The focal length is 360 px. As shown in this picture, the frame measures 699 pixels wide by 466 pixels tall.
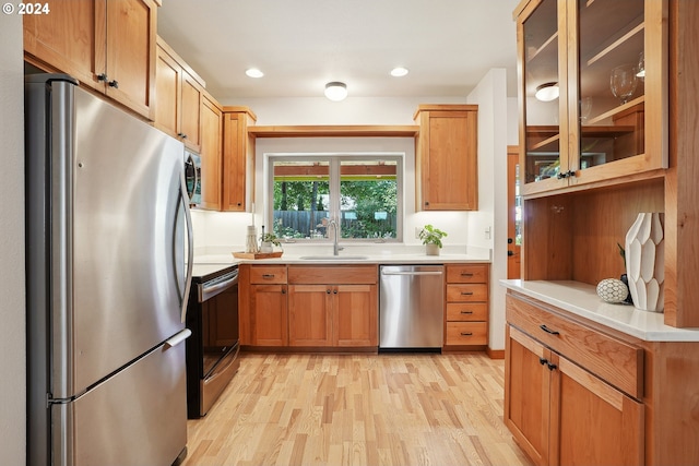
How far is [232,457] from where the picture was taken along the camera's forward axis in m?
1.86

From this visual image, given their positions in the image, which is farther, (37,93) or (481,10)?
(481,10)

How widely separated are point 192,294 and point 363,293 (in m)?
1.60

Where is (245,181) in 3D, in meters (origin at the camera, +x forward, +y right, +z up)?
(3.65, -1.05, 0.52)

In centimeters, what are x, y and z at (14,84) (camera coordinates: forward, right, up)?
(107, -99, 44)

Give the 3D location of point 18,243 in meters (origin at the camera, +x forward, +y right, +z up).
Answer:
(1.08, -0.99, -0.03)

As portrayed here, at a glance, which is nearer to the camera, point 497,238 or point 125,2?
point 125,2

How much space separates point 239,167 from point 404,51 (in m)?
1.88

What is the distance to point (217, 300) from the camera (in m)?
2.54

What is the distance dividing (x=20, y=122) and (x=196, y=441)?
1.76 m

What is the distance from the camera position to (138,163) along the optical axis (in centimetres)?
145

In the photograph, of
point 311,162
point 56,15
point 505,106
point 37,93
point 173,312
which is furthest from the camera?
point 311,162

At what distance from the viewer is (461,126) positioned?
11.8ft

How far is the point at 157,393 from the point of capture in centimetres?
159

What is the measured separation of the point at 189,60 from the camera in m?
3.12

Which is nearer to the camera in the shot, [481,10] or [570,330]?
[570,330]

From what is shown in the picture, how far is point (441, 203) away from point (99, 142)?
9.76 feet

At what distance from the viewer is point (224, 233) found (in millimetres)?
3988

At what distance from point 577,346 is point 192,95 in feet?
9.82

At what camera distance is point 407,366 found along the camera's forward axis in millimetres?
3115

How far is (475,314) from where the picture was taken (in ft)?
11.1

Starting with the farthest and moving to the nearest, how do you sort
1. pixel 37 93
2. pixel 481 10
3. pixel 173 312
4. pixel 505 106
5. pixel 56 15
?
pixel 505 106
pixel 481 10
pixel 173 312
pixel 56 15
pixel 37 93

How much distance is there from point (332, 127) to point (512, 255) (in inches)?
93.5
